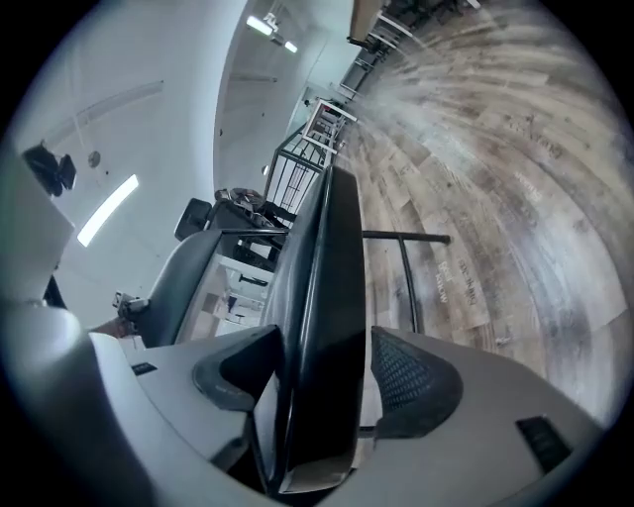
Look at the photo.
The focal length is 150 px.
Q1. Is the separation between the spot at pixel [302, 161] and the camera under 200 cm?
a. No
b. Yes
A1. a

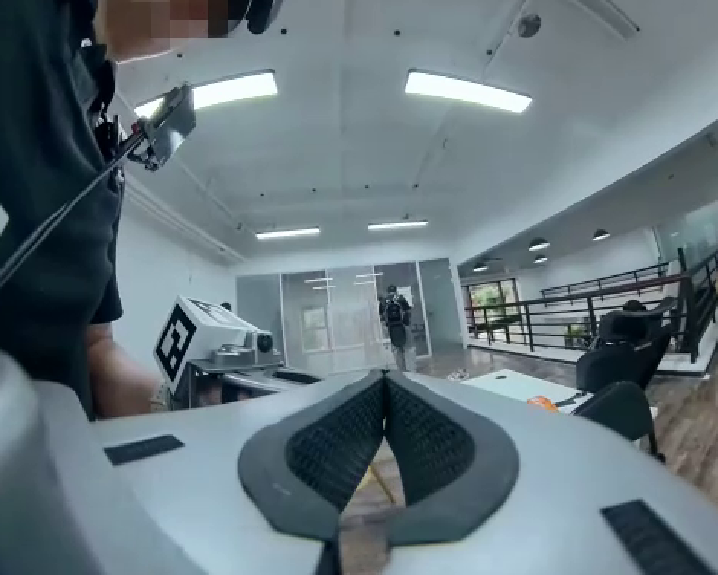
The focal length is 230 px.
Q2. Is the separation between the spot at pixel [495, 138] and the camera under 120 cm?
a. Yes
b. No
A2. b

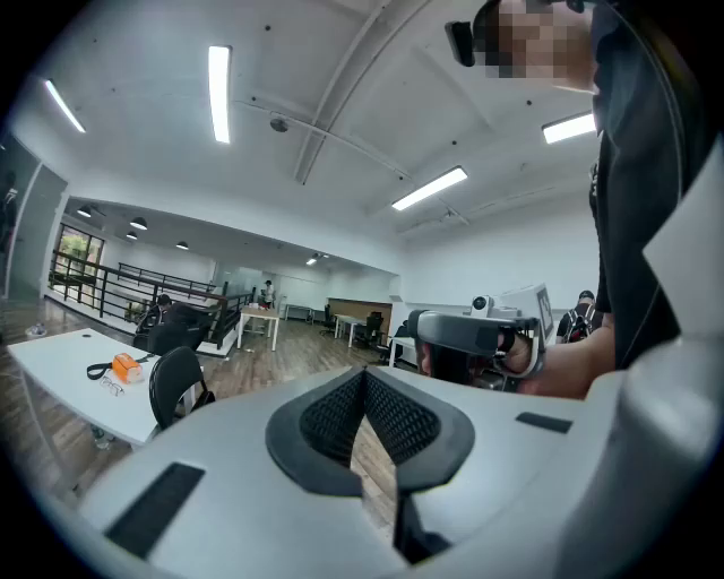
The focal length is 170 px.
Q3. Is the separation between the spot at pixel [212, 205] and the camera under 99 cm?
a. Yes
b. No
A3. b

